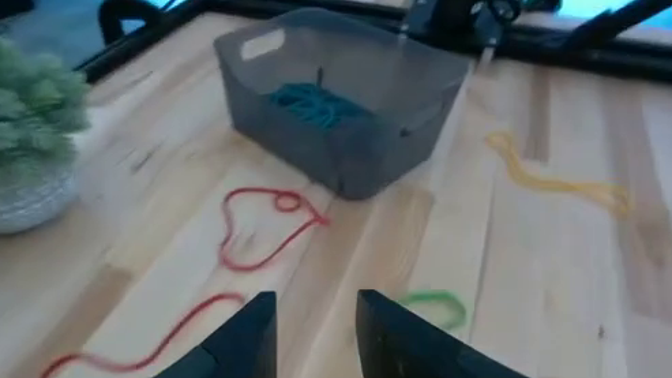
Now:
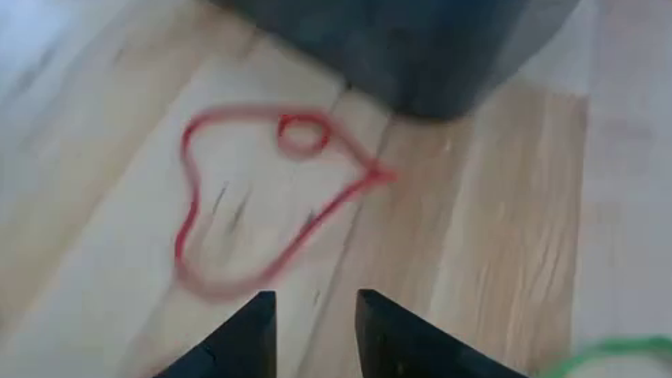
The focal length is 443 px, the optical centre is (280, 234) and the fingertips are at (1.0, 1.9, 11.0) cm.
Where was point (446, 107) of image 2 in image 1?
[361, 192]
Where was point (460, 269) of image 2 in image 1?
[359, 268]
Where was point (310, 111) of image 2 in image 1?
[291, 191]
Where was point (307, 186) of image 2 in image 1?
[288, 224]
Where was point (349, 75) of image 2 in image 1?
[312, 176]
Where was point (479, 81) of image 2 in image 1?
[373, 180]
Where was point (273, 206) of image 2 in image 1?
[270, 233]
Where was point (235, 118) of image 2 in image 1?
[253, 192]
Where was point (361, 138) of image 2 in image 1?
[317, 206]
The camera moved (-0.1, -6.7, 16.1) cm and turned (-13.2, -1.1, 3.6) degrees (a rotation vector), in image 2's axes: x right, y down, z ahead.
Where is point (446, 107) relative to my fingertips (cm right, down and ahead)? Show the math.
Match in image 1: (361, 192)
Lens distortion: small
Without the rotation = (361, 192) rotated by (13.2, 1.1, -3.6) degrees = (368, 79)
Shift in x = 368 - 446 = -78 px
Pixels from centre = 368 - 280 = 88 px
Depth = (focal length × move right - pixels from centre × move ahead) / shift = (443 × (-0.1) - 88 × 16.1) / (-78) = (-44.3 - 1416.8) / (-78) = -1461.1 / (-78) = 18.7 cm
Right of the camera = (x - centre x) × depth / focal length = (446 - 280) × 18.7 / 443 = 7.0 cm
Down from the camera = (y - centre y) × depth / focal length = (107 - 234) × 18.7 / 443 = -5.4 cm
Offset = (right, down, depth) - fingertips = (7.0, -5.4, 18.7) - (1.0, 1.9, 11.0) = (6.0, -7.3, 7.7) cm
Is that point where the fingertips would close? no
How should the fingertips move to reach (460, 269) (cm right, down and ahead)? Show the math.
Match in image 1: (359, 268)
Lens distortion: small
Without the rotation = (359, 268) rotated by (13.2, 1.1, -3.6) degrees = (367, 160)
Shift in y = 160 - 269 = -109 px
Pixels from centre = 160 - 234 = -74 px
Depth = (focal length × move down - pixels from centre × move ahead) / shift = (443 × (-6.7) - (-74) × 16.1) / (-109) = (-2968.1 - (-1191.4)) / (-109) = -1776.7 / (-109) = 16.3 cm
Right of the camera = (x - centre x) × depth / focal length = (460 - 280) × 16.3 / 443 = 6.6 cm
Down from the camera = (y - centre y) × depth / focal length = (269 - 234) × 16.3 / 443 = 1.3 cm
Offset = (right, down, depth) - fingertips = (6.6, 1.3, 16.3) - (1.0, 1.9, 11.0) = (5.6, -0.6, 5.3) cm
Is that point where the fingertips would close? no
